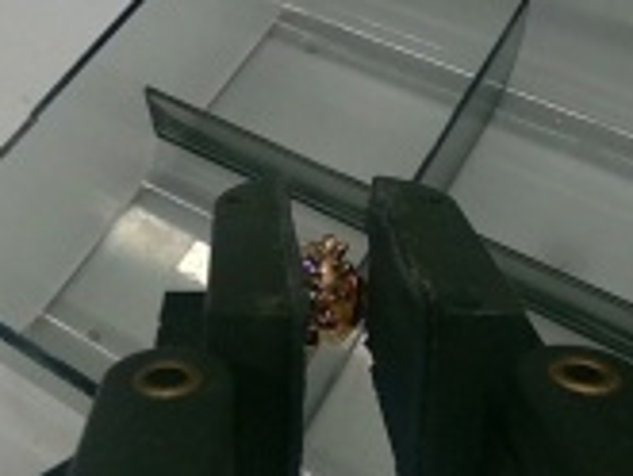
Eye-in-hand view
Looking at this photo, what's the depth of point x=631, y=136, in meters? Around 0.186 m
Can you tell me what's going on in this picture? A dark two-fingered gripper is positioned around a small, shiny gold-coloured object over a clear plastic container with dividers.
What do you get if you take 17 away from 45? 28
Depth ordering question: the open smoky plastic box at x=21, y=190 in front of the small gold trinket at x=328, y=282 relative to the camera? Nope
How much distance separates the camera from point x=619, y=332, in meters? Around 0.150 m
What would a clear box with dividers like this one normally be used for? Sorting and storing small items
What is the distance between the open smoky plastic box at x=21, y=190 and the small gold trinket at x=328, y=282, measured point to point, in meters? Around 0.077 m
